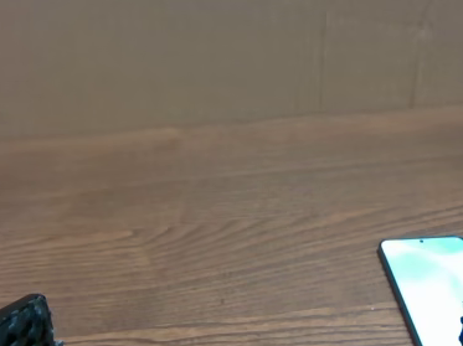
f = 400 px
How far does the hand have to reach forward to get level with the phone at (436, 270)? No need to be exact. 18 centimetres along the approach axis.
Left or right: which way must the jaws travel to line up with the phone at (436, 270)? For the phone at (436, 270), it's right.
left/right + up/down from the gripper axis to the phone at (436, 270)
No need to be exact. Move the gripper 15 centimetres right and 14 centimetres down.
